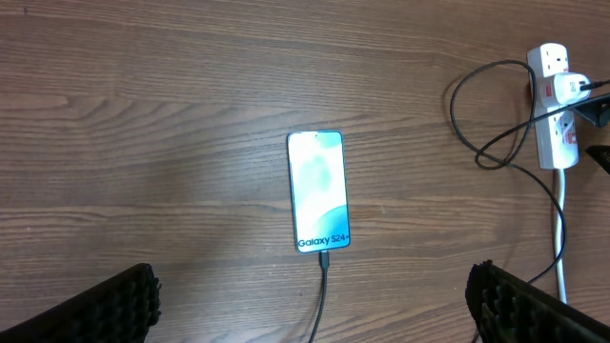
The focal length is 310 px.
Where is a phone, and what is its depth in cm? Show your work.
Location: (320, 212)
Endpoints: (314, 131), (323, 250)
Size in the image = √((323 - 314)² + (250 - 131)²) = 119 px
Actual size ≈ 15.7 cm
Distance from the camera = focal length × actual size / size in the image = 310 × 15.7 / 119 = 40.9 cm
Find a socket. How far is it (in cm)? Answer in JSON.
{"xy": [547, 57], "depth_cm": 50.3}
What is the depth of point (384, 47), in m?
0.451
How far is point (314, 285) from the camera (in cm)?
41.5
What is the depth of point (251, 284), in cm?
39.3
